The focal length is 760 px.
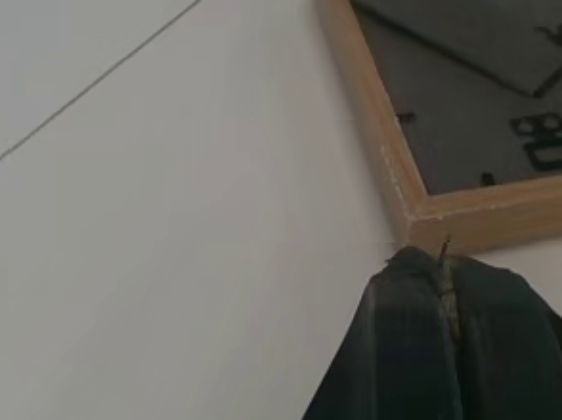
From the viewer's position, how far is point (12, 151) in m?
0.282

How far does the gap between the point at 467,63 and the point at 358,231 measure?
8.0 centimetres

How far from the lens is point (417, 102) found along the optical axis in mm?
262

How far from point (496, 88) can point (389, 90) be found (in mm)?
39

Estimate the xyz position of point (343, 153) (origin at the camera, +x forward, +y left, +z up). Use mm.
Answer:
(273, -23, 20)

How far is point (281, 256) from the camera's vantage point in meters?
0.242

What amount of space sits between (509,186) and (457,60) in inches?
2.64

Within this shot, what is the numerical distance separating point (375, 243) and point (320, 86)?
84mm

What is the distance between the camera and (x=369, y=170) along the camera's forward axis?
26.6 cm

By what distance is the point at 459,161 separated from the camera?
0.790ft

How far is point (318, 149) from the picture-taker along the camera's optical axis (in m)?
0.275

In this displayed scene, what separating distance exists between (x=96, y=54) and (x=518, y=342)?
28.1 centimetres

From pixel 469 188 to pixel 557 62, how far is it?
74mm

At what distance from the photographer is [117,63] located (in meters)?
0.316

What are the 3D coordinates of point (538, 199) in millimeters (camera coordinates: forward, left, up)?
(225, -79, 3)

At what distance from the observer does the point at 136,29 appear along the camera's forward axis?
33.1 centimetres

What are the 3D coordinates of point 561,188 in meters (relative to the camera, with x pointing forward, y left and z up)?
(0.228, -0.088, 0.007)

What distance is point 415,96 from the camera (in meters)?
0.263
